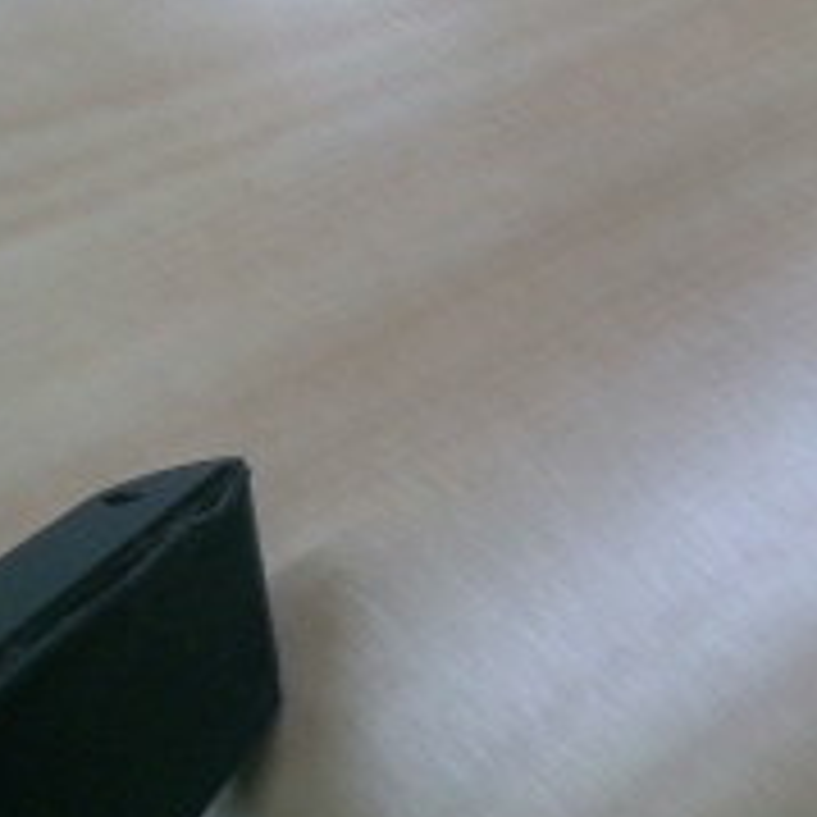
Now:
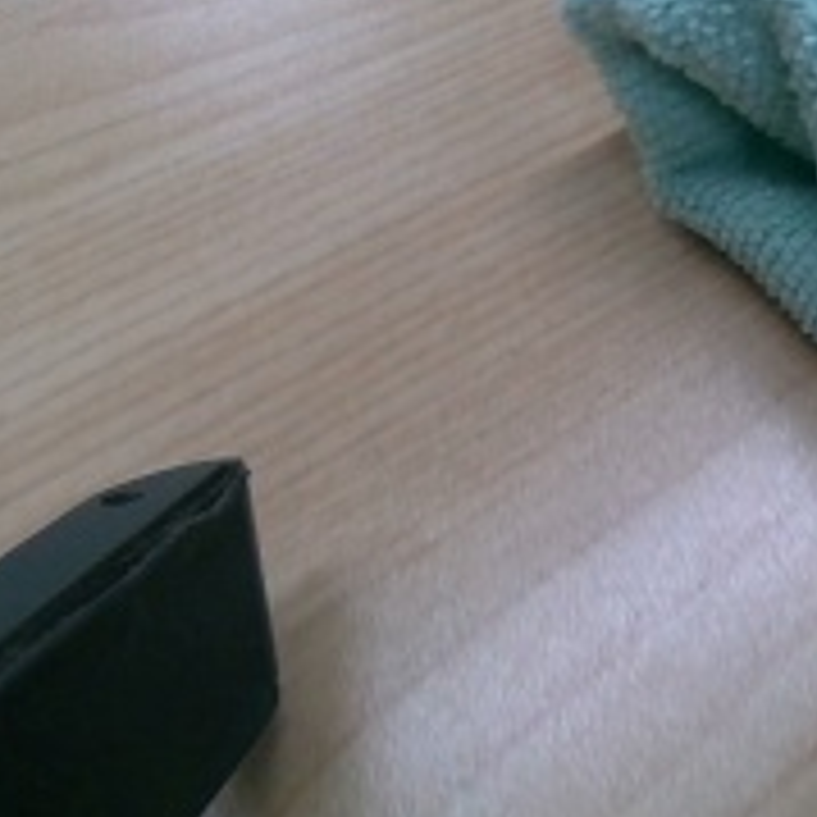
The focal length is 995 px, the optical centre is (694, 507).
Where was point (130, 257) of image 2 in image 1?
[300, 231]
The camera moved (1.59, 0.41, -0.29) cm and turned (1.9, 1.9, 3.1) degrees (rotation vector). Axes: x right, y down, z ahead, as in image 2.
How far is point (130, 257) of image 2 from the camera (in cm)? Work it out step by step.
In image 1: (300, 231)
Lens distortion: small
Corrected for the turn = (300, 231) rotated by (-1.9, -1.9, -3.1) degrees = (251, 285)
Shift in x = 251 - 130 = 121 px
Pixels from centre = 251 - 694 = -443 px
Depth = (focal length × move right - pixels from centre × move ahead) / shift = (995 × 1.59 - (-443) × (-0.29)) / 121 = (1582.05 - 128.47) / 121 = 1453.58 / 121 = 12.0 cm
